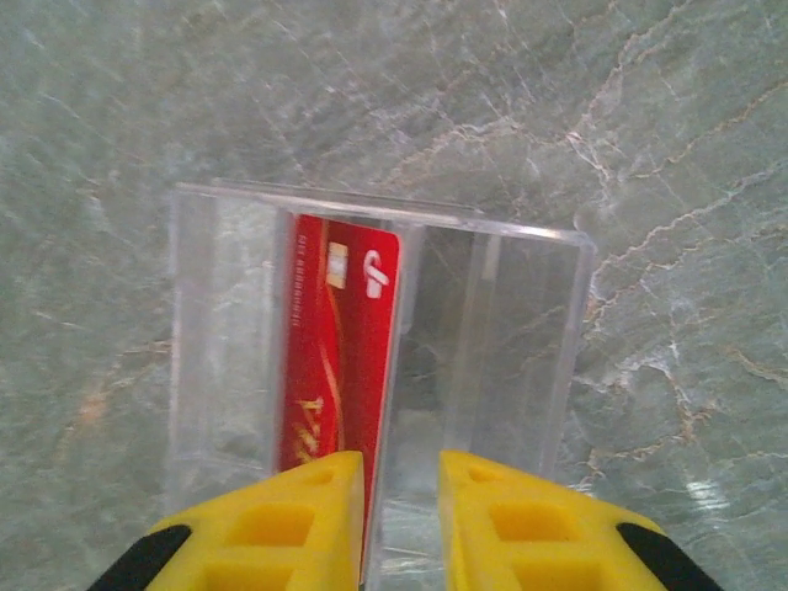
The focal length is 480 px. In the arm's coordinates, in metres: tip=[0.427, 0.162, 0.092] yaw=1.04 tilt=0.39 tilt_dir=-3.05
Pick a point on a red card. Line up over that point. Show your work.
Red card: at (337, 358)
Where the gripper would land: (449, 368)
Gap right in the image ~ -0.023 m
Gap up in the image ~ 0.013 m
Image right, in the arm's axes = (cos(yaw), sin(yaw)) = (cos(1.04), sin(1.04)) = (0.506, 0.862)
Image up, in the arm's axes = (-sin(yaw), cos(yaw)) = (-0.862, 0.506)
Move = gap right * image right + gap up * image up = -0.023 * (0.506, 0.862) + 0.013 * (-0.862, 0.506) = (-0.023, -0.013) m
New position = tip + move = (0.427, 0.162) + (-0.023, -0.013) = (0.404, 0.149) m
Length of the move = sqrt((-0.023)**2 + (-0.013)**2) = 0.026 m
Already lined up (within 0.02 m)? 0.026 >= 0.02, so no
